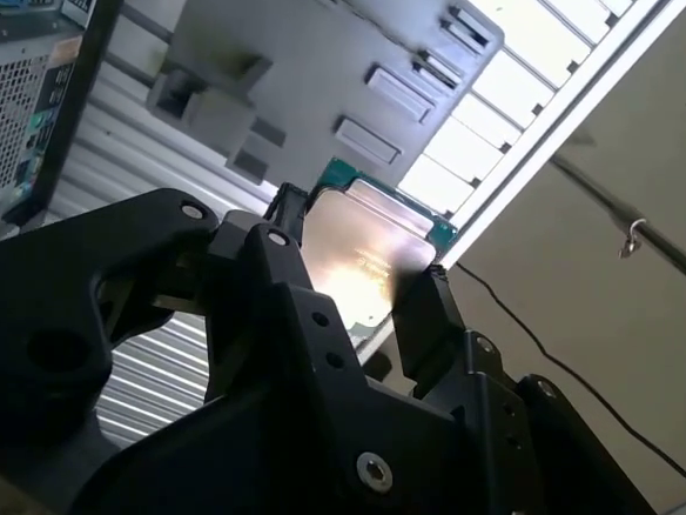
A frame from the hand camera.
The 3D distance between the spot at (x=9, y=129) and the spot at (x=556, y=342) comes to 1645 millimeters.
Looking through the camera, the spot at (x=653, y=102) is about 1214 millimeters away.
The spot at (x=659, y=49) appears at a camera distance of 1147 millimeters.
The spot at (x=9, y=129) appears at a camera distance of 314 millimeters.
